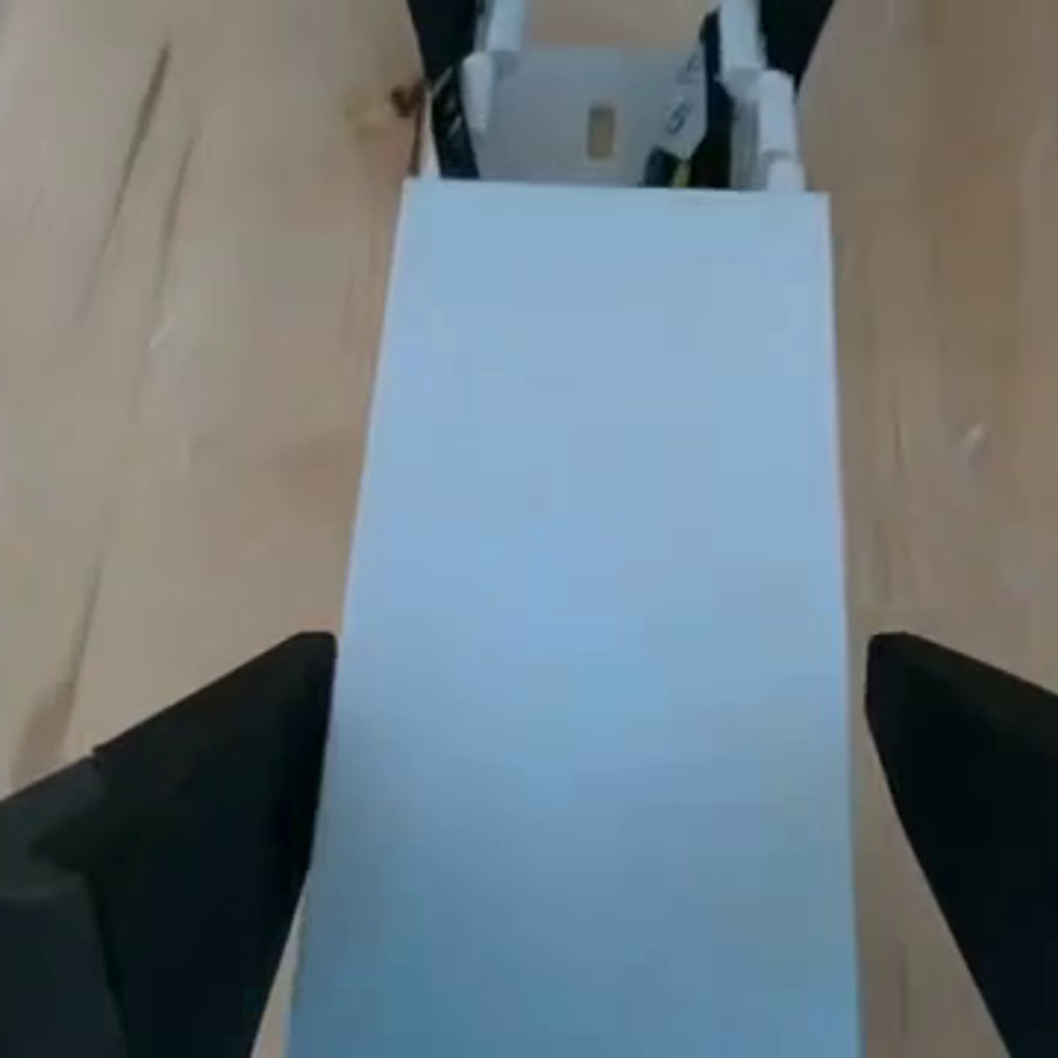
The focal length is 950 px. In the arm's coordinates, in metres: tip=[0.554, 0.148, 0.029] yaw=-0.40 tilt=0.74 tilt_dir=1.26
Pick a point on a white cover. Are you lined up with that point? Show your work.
White cover: at (601, 530)
Going straight down, the gripper lands at: (615, 691)
Gap right in the picture: about -0.001 m
Gap up in the picture: about 0.013 m
Picture right, in the arm's axes = (cos(yaw), sin(yaw)) = (cos(-0.40), sin(-0.40)) = (0.921, -0.389)
Picture up, in the arm's axes = (-sin(yaw), cos(yaw)) = (0.389, 0.921)
Move = gap right * picture right + gap up * picture up = -0.001 * (0.921, -0.389) + 0.013 * (0.389, 0.921) = (0.004, 0.012) m
New position = tip + move = (0.554, 0.148) + (0.004, 0.012) = (0.558, 0.160) m
Length of the move = sqrt(0.004^2 + 0.012^2) = 0.013 m
Lined up (within 0.02 m)? 0.013 < 0.02, so yes
